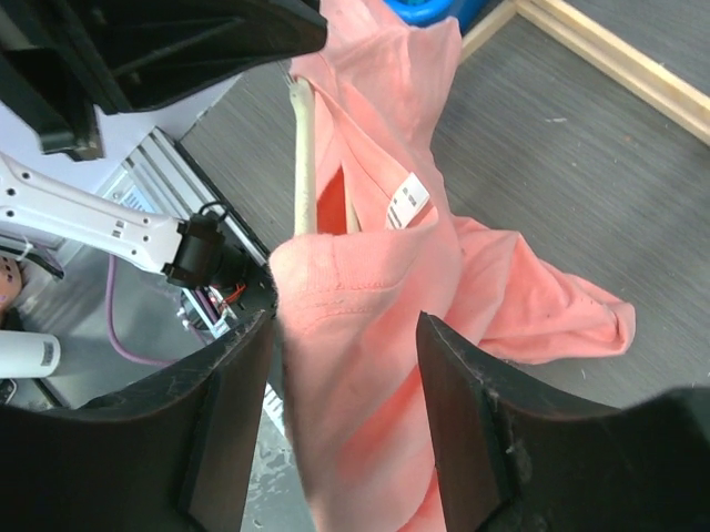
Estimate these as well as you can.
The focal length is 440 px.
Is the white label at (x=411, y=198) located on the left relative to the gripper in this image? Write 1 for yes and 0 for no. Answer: 0
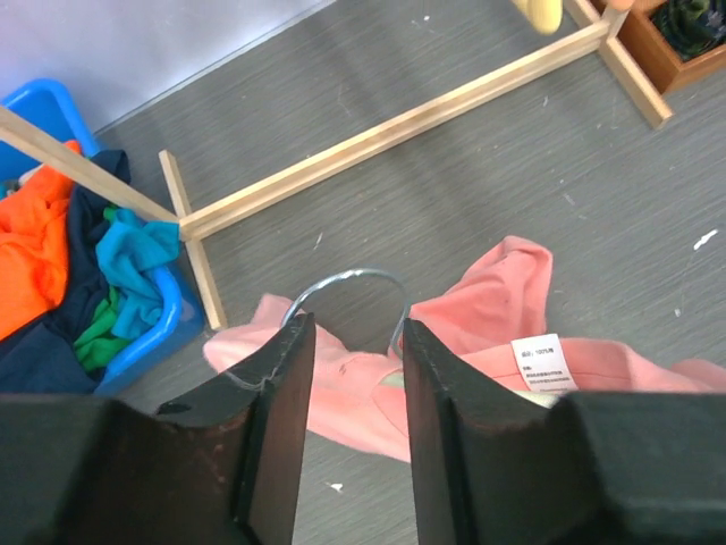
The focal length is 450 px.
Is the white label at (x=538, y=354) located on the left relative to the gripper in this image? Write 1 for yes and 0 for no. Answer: 0
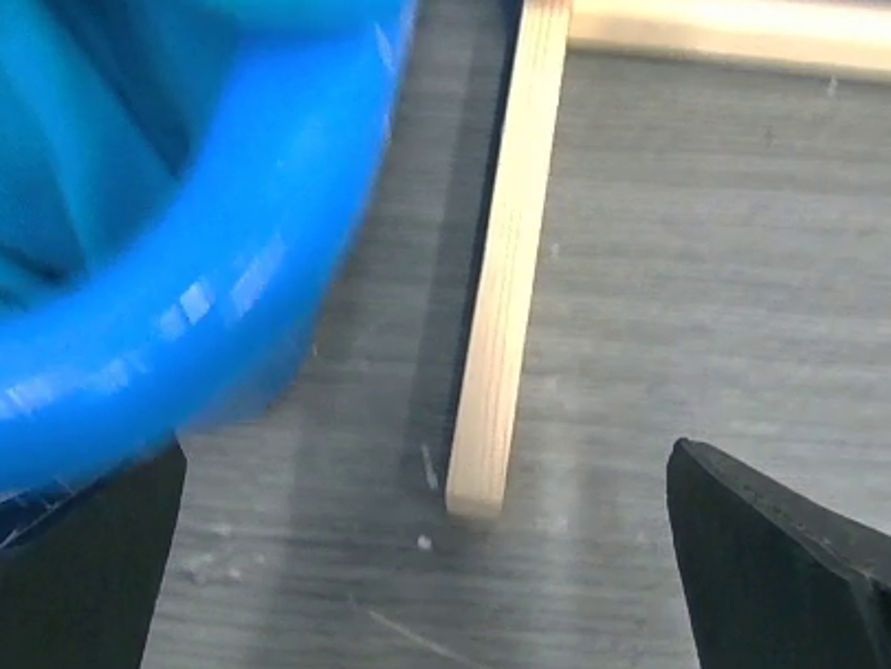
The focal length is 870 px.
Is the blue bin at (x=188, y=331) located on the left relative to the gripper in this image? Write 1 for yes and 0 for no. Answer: 1
